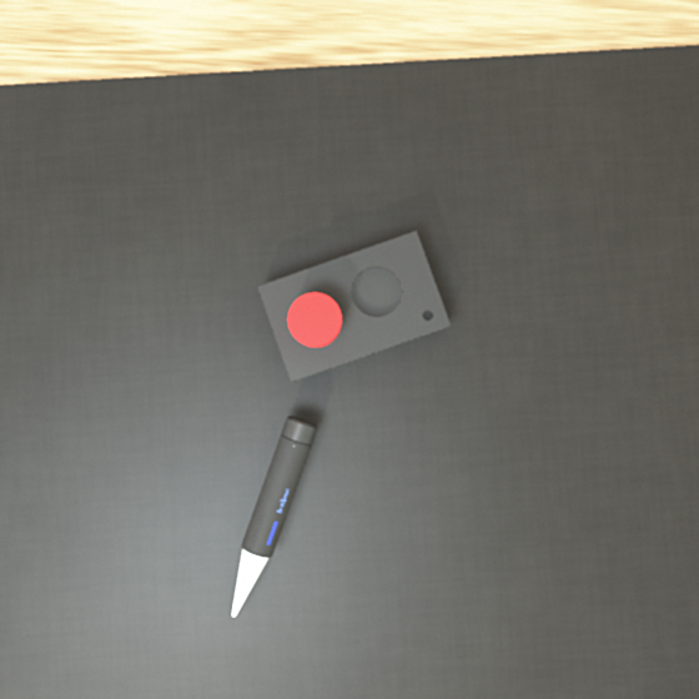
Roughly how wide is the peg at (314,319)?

about 3cm

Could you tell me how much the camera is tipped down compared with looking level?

about 88 deg

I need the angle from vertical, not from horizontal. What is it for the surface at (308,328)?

about 90 deg

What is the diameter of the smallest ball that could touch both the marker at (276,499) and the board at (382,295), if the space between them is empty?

about 2cm

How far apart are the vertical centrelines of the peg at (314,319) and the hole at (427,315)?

about 6cm

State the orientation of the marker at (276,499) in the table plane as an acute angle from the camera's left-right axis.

about 71 deg

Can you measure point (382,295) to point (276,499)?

about 12cm

